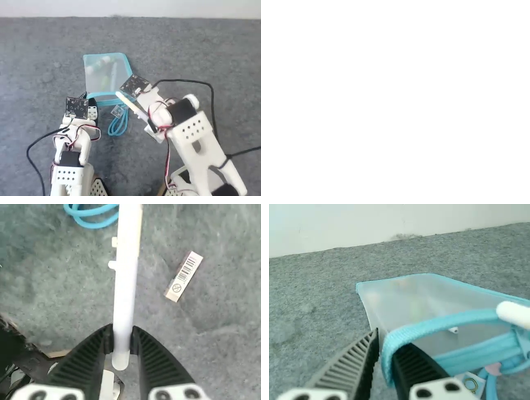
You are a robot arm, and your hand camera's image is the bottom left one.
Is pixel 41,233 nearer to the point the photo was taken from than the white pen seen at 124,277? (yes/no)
no
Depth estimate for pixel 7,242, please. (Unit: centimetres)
20.2
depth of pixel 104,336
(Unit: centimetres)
11.1
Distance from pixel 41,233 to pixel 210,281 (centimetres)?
20.3
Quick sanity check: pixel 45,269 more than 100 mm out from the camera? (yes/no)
yes
